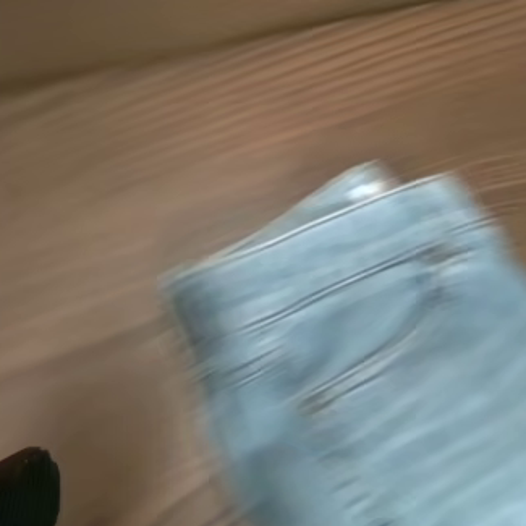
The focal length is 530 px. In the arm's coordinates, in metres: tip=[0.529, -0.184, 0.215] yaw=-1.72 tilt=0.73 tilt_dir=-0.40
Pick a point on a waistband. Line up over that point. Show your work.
Waistband: at (364, 224)
Spot straight below the gripper: (230, 441)
Error right in the image ≈ 0.066 m
Error up in the image ≈ 0.119 m
Image right, in the arm's axes = (cos(yaw), sin(yaw)) = (cos(-1.72), sin(-1.72)) = (-0.149, -0.989)
Image up, in the arm's axes = (-sin(yaw), cos(yaw)) = (0.989, -0.149)
Move = error right * image right + error up * image up = 0.066 * (-0.149, -0.989) + 0.119 * (0.989, -0.149) = (0.108, -0.083) m
Goal = tip + move = (0.529, -0.184) + (0.108, -0.083) = (0.637, -0.267) m
Distance to move = sqrt(0.108^2 + (-0.083)^2) = 0.136 m
Lined up already (within 0.02 m)? 0.136 >= 0.02, so no
